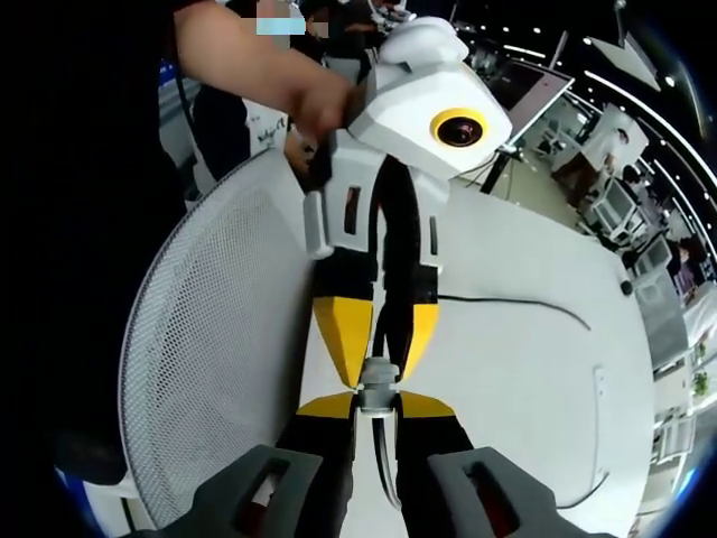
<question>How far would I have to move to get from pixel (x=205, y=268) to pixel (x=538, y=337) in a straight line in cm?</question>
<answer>48.9</answer>
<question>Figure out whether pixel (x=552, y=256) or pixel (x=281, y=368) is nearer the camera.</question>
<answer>pixel (x=281, y=368)</answer>
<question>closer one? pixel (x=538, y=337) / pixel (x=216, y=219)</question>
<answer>pixel (x=216, y=219)</answer>
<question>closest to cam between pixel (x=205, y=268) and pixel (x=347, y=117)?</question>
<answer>pixel (x=347, y=117)</answer>
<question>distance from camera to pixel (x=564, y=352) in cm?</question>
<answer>32.0</answer>
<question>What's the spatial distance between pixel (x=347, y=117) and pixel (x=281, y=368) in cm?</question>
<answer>26.9</answer>
